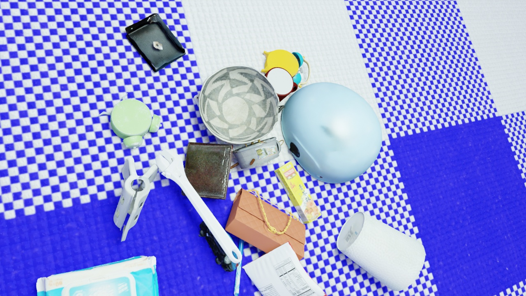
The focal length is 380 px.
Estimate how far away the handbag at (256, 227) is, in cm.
82.3
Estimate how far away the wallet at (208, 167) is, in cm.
80.9
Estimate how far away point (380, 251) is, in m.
0.825
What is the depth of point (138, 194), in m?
0.680
